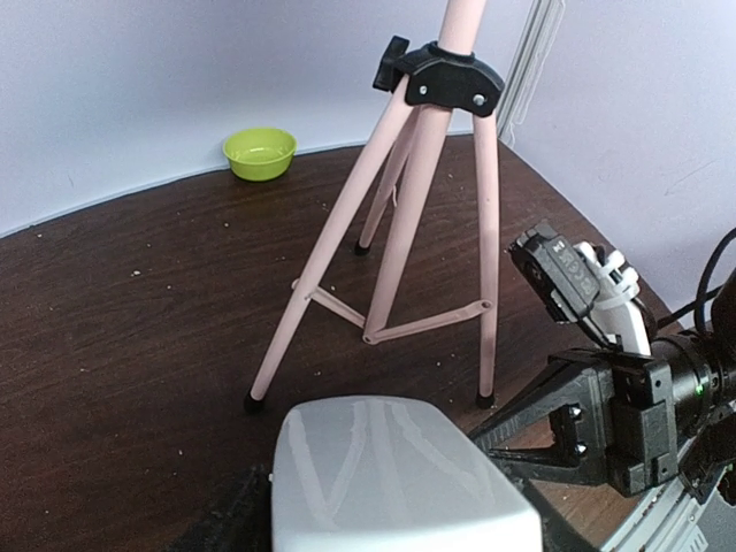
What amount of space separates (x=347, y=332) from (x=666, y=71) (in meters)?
0.679

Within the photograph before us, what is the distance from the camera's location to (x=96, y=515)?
0.809 ft

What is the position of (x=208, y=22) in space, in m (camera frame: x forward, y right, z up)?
(0.415, -0.235, 0.368)

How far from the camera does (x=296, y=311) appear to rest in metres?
0.270

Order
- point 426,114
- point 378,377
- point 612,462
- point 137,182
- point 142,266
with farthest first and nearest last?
point 137,182
point 142,266
point 378,377
point 426,114
point 612,462

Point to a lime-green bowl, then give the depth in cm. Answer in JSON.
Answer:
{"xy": [261, 152], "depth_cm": 58.3}

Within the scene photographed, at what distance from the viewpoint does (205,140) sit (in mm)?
547

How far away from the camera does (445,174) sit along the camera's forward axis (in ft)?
2.167

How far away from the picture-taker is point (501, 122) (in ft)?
2.723

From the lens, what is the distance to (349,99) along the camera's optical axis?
624mm

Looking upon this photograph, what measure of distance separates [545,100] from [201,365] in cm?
81.8

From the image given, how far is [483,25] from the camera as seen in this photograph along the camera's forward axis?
2.036 feet

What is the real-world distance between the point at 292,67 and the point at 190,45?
0.166m

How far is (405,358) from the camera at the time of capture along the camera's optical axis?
0.415m

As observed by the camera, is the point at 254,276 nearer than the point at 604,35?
Yes

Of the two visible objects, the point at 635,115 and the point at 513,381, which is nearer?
the point at 513,381

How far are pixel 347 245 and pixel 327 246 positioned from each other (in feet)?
0.887

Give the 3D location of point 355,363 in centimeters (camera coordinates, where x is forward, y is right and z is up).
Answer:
(40.2, -2.4, -8.0)
